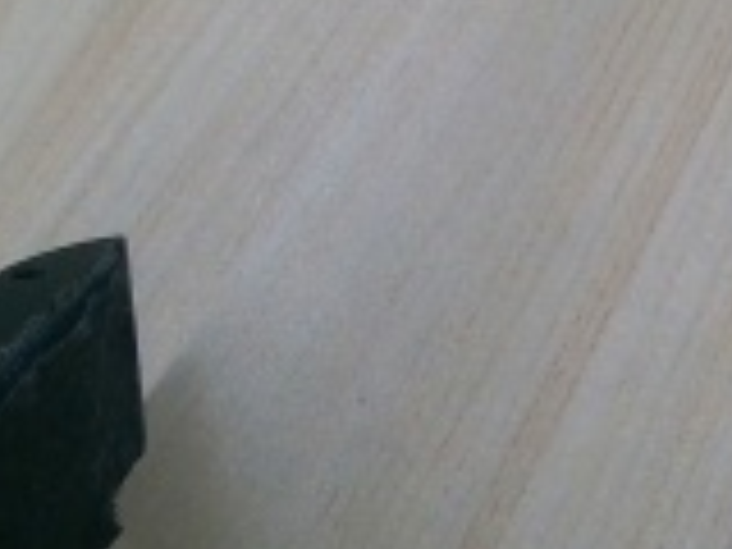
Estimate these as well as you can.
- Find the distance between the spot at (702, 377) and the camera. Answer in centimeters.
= 10.5
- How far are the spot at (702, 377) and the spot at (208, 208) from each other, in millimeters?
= 59
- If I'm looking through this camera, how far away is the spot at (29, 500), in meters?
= 0.073
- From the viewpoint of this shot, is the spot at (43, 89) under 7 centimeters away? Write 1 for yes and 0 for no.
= 0
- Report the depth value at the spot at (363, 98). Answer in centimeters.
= 12.4
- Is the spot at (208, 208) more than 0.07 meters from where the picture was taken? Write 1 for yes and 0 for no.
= 1
